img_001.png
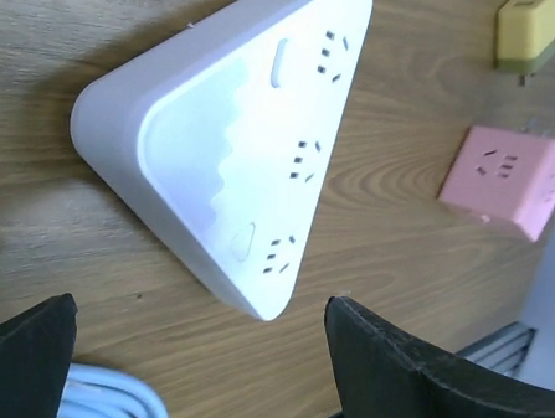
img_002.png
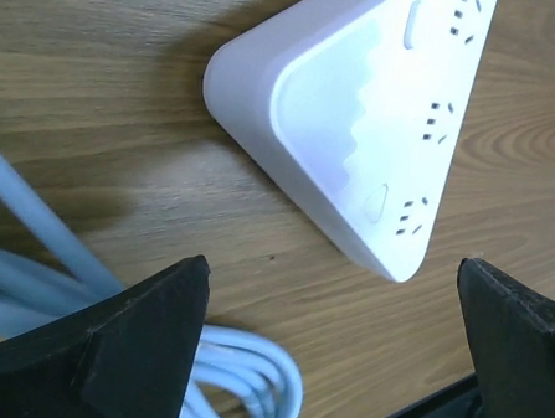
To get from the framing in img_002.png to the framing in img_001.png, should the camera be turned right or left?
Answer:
Right
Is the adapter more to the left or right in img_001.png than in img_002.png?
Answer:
Left
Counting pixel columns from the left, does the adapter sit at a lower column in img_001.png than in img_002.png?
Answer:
Yes
